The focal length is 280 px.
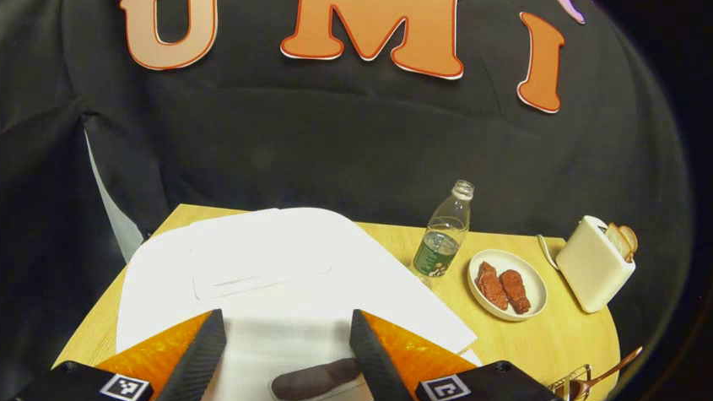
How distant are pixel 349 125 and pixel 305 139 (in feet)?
0.322

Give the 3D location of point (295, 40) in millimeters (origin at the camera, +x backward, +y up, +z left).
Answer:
(-412, 338, 89)

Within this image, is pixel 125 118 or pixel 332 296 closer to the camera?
pixel 332 296

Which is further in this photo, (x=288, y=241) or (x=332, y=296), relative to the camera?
(x=288, y=241)

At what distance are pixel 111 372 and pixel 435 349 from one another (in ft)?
0.438

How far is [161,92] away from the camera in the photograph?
0.465 metres

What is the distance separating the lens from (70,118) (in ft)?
1.258

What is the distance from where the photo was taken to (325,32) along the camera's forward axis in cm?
40.6

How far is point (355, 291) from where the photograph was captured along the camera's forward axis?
0.600 ft

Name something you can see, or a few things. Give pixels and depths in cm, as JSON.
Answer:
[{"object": "closed white rice cooker", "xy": [267, 284], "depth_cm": 17.8}]

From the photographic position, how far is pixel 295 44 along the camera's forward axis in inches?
16.39

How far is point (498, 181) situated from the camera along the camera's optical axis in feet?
1.999

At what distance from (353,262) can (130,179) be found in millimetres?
789

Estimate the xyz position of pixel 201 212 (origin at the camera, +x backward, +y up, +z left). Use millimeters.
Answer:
(-569, -31, 370)

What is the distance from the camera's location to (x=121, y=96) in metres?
0.462

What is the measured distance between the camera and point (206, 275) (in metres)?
0.176

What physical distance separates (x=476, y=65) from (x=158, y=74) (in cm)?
70.2

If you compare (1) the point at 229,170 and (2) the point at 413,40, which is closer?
(2) the point at 413,40
